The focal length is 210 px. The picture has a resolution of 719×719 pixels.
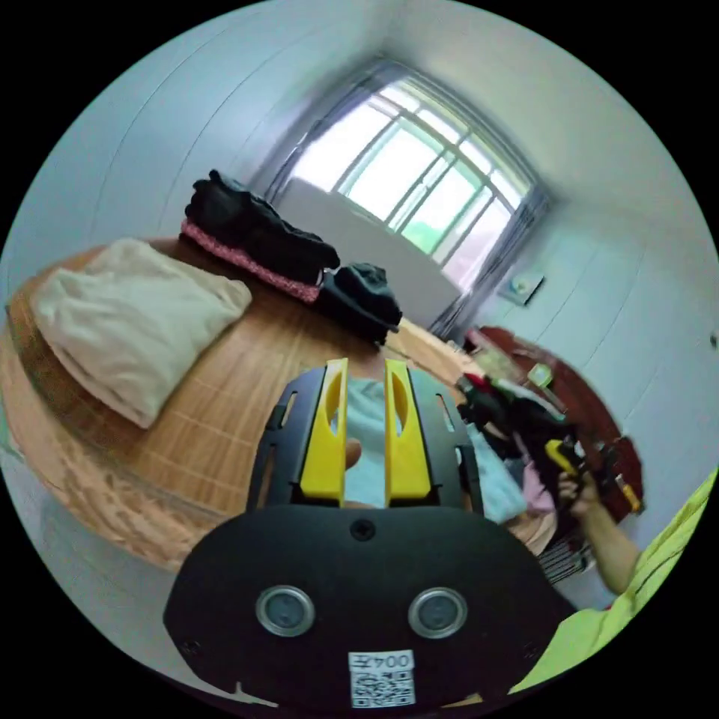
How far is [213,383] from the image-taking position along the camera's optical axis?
30.2cm

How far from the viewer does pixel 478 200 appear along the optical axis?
205.2 cm

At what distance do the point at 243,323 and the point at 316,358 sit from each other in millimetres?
211

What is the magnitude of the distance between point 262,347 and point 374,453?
332 mm

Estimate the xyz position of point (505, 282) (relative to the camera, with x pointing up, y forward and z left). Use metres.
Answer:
(1.137, 2.348, -1.942)

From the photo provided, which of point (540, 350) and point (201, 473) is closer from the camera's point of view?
point (201, 473)

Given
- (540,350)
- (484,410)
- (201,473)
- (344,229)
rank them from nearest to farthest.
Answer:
(201,473), (484,410), (540,350), (344,229)

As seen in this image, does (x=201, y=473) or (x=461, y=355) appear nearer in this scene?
(x=201, y=473)

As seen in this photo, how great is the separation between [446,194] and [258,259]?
2681 mm

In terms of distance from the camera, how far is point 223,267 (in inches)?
24.02

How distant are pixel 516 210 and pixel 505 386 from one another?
2.83m

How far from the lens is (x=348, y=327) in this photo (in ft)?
2.77

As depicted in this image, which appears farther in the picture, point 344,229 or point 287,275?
point 344,229

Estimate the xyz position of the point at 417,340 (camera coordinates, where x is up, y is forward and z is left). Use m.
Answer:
(0.198, 1.537, -0.416)

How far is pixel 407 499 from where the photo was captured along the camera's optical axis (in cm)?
6.1

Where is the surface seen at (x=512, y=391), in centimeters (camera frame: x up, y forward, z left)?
(-12.6, 92.9, -78.1)

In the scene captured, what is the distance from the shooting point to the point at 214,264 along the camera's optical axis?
0.58 meters

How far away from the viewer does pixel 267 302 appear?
2.055ft

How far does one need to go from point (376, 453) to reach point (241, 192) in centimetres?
87.2

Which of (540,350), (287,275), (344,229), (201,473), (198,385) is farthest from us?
(344,229)

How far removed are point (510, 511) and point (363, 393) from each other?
534mm

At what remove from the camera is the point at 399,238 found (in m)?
2.20

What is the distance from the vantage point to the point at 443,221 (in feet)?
7.30
